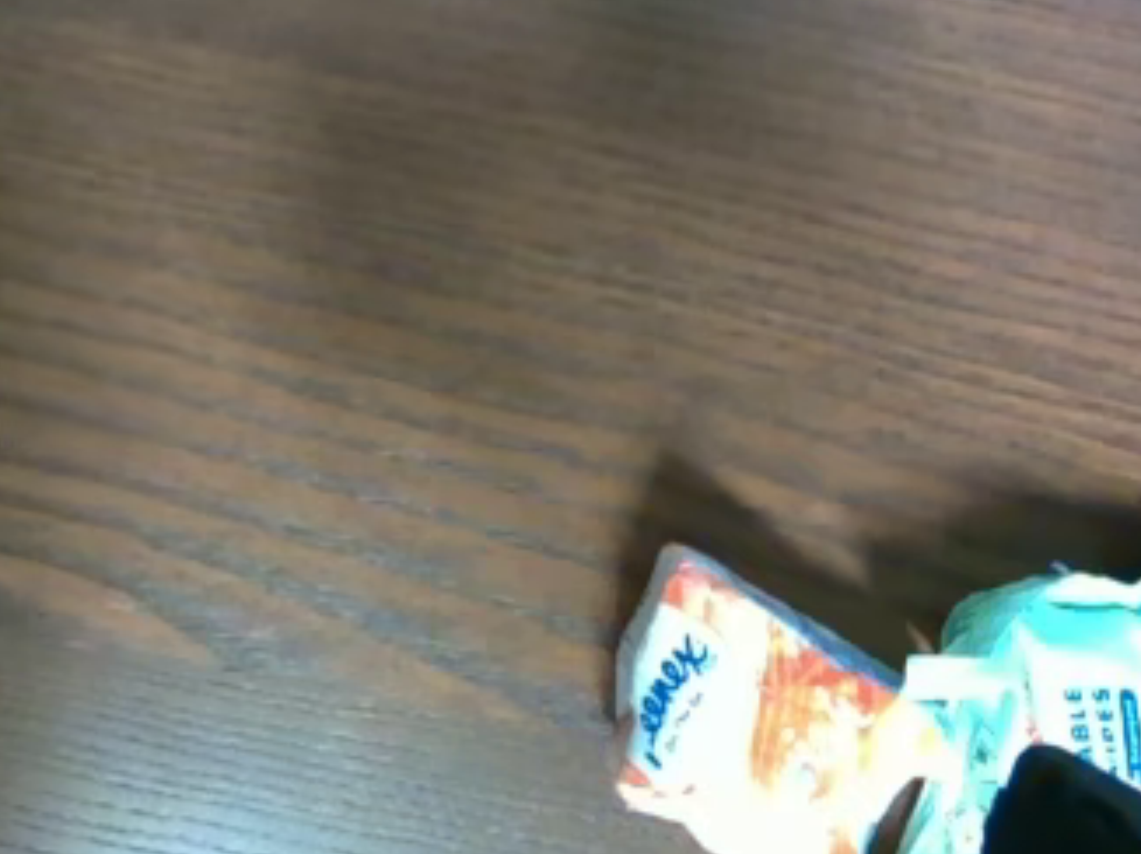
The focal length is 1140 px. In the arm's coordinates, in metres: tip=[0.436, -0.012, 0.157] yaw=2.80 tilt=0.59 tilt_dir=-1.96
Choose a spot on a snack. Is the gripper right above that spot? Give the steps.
Snack: at (775, 743)
Spot straight below the gripper: (408, 654)
Error right in the picture: about 0.069 m
Error up in the picture: about -0.013 m
Picture right, in the arm's axes = (cos(yaw), sin(yaw)) = (cos(2.80), sin(2.80)) = (-0.942, 0.335)
Picture up, in the arm's axes = (-sin(yaw), cos(yaw)) = (-0.335, -0.942)
Move = error right * picture right + error up * picture up = 0.069 * (-0.942, 0.335) + (-0.013) * (-0.335, -0.942) = (-0.061, 0.035) m
New position = tip + move = (0.436, -0.012) + (-0.061, 0.035) = (0.375, 0.023) m
Length of the move = sqrt((-0.061)^2 + 0.035^2) = 0.070 m
Lined up (within 0.02 m)? 0.070 >= 0.02, so no
